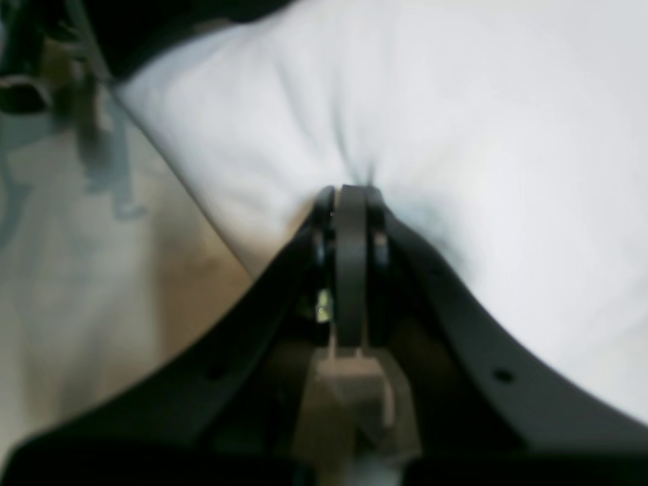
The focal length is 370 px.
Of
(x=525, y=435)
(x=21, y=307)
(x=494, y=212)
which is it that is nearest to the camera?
(x=525, y=435)

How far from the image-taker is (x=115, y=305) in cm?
15.8

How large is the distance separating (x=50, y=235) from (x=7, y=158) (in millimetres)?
51

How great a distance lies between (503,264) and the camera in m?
0.117

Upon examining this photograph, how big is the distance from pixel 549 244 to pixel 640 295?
0.109ft

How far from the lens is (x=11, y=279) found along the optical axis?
0.174 meters

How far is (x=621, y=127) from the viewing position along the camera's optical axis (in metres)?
0.126

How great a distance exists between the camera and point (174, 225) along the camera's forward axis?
0.160 meters

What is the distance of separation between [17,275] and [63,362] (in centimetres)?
4.7

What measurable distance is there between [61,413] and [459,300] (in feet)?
0.536

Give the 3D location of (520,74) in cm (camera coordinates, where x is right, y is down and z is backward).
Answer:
(7.5, -6.4, -13.4)

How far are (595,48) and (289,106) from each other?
0.394 feet

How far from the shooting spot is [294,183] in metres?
0.129

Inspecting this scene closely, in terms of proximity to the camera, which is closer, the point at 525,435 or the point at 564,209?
the point at 525,435

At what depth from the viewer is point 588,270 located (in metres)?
0.119

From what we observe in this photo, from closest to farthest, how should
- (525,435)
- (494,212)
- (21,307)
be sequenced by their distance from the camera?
(525,435), (494,212), (21,307)

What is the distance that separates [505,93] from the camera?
0.428 feet

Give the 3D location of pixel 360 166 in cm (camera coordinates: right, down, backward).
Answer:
(1.3, -2.6, -12.6)

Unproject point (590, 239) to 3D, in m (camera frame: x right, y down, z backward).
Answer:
(0.093, -0.001, -0.121)

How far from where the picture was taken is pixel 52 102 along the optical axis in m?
0.192

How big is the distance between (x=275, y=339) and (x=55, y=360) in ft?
0.455
